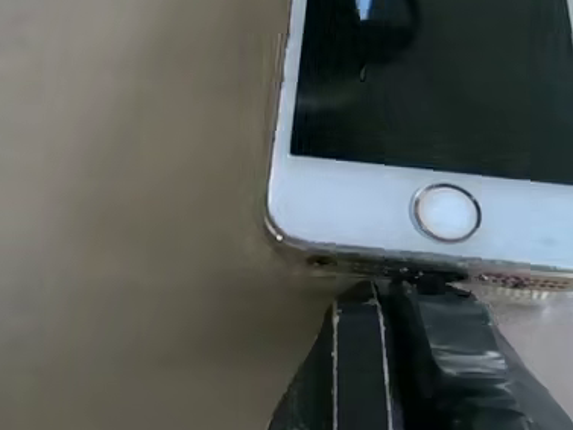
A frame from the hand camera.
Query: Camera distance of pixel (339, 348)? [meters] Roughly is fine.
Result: ~0.07 m
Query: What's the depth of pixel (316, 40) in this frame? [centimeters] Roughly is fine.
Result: ~11 cm
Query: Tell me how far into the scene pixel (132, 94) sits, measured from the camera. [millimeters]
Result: ~117 mm
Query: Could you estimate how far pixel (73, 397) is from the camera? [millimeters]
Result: ~95 mm
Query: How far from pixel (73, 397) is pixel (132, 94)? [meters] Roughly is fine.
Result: ~0.06 m
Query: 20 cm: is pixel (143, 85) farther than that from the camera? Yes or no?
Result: no
